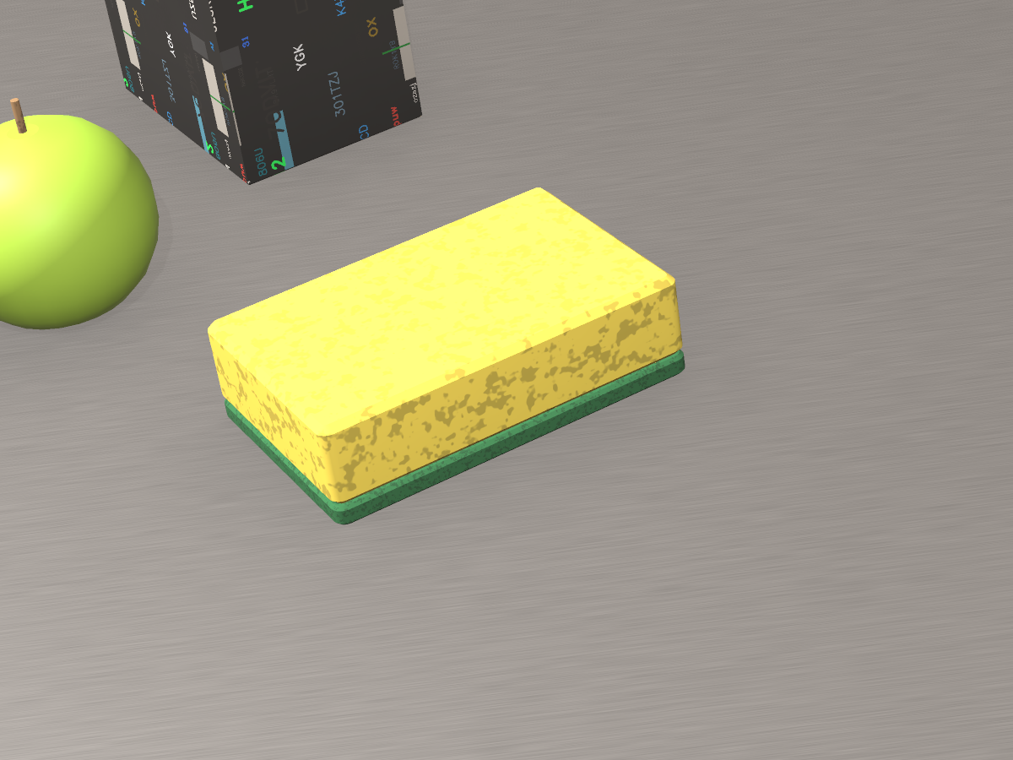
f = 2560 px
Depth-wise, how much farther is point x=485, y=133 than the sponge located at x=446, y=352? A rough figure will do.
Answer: 0.17 meters
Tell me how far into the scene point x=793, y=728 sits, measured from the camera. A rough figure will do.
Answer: 0.57 meters
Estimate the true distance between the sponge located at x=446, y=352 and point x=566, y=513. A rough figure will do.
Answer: 0.05 meters
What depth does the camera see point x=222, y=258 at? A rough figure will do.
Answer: 0.78 meters
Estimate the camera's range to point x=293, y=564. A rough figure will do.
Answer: 0.64 meters
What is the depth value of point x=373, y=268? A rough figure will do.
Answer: 0.70 meters
